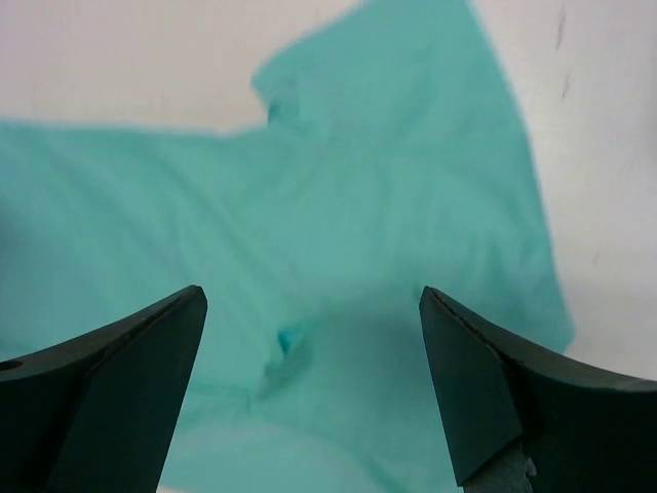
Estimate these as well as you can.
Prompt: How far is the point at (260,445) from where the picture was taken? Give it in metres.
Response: Roughly 0.349m.

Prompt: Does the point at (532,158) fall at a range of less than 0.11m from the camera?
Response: no

